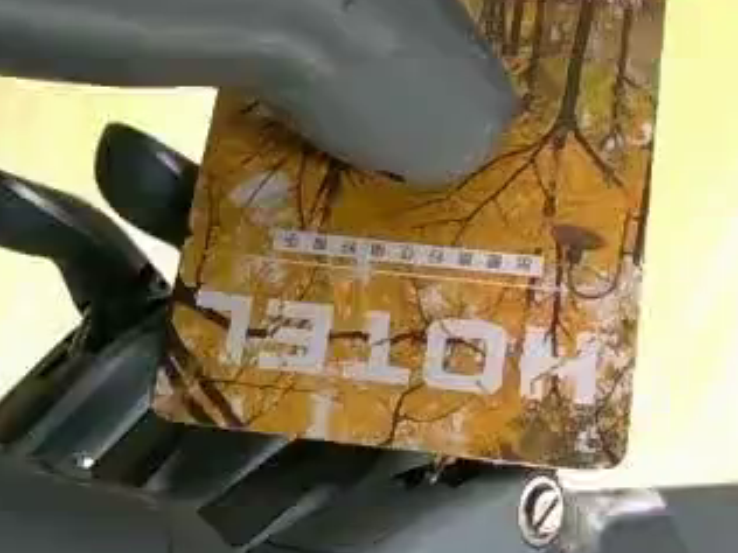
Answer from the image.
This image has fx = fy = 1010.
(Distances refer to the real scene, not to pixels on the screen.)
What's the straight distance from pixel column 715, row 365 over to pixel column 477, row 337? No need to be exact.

33 cm

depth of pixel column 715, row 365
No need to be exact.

41 cm

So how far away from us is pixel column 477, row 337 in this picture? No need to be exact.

11 cm

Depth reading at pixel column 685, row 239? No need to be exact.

36 cm

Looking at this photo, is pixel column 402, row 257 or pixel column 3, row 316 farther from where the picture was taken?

pixel column 3, row 316

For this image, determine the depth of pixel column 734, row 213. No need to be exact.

37 cm

